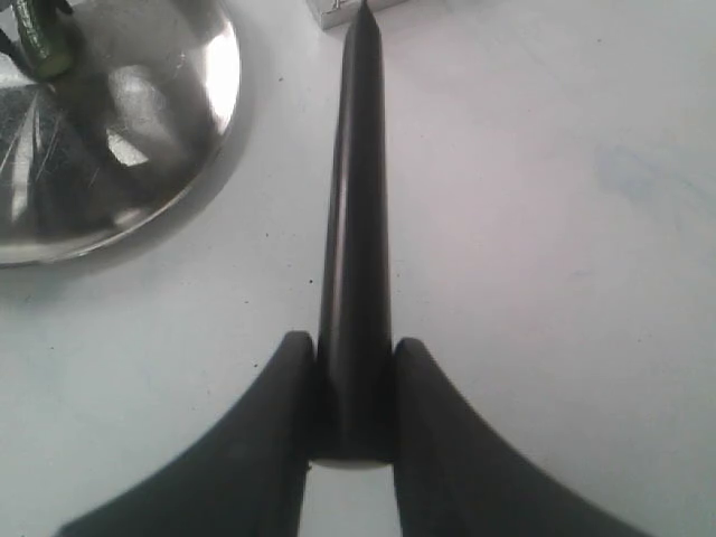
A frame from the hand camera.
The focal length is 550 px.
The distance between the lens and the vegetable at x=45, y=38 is 37.5 centimeters.
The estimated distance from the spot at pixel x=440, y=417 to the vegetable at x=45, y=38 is 40.1 centimeters.
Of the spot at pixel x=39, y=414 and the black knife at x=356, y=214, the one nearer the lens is the black knife at x=356, y=214.
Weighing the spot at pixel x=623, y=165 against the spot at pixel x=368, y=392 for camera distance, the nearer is the spot at pixel x=368, y=392.
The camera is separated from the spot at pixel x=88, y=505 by 29.8 centimeters.
